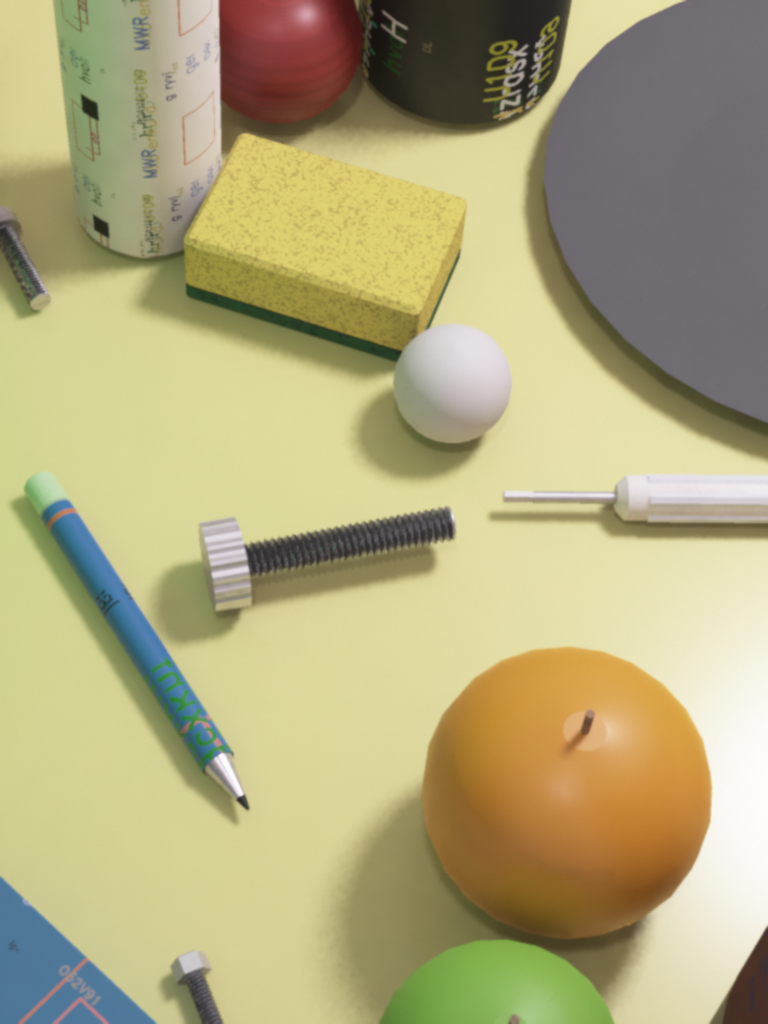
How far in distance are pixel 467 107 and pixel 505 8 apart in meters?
0.049

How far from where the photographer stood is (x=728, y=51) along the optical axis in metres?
0.775

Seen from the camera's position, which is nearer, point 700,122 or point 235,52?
point 235,52

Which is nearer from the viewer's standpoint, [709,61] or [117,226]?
[117,226]

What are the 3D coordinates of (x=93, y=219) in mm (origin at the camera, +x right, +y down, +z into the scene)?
(-103, -103, 704)

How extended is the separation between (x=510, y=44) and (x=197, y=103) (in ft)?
0.424

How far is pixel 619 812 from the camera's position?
53.1 cm

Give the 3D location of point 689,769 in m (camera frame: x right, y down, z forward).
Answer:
(0.084, 0.071, 0.546)

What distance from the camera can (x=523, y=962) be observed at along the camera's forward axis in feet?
1.711

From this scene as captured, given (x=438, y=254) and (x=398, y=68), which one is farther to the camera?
(x=398, y=68)

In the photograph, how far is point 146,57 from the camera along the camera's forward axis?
2.065ft

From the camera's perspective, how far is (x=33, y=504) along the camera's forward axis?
649 mm

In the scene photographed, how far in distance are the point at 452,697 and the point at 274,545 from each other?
7.4cm

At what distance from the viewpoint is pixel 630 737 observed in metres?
0.539

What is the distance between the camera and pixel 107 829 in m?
0.596

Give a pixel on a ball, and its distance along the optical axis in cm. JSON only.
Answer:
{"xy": [452, 383], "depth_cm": 64.9}

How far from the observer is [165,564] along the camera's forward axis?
64.7 centimetres

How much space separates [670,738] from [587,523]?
0.439 ft
